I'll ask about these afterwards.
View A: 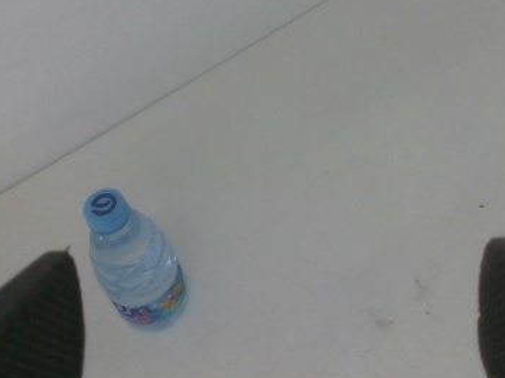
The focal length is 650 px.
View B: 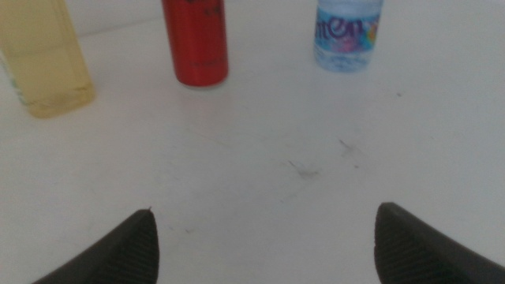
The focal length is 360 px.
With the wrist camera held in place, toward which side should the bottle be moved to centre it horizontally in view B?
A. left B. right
A
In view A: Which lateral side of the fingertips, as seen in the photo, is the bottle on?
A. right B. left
B
